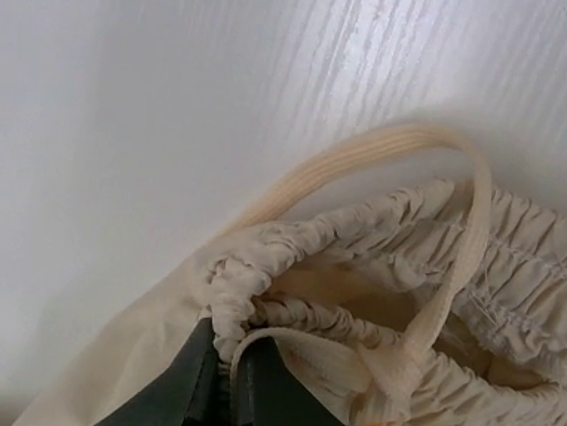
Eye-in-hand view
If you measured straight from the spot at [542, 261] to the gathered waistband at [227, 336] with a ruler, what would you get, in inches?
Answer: 3.6 in
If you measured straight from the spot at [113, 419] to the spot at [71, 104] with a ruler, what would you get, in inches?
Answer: 6.3 in
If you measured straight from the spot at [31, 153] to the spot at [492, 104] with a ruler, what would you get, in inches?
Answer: 6.6 in
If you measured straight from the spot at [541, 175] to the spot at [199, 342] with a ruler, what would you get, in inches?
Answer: 4.4 in
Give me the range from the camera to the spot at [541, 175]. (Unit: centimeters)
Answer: 17.1 cm
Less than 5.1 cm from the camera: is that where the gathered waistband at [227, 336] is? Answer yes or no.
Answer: No
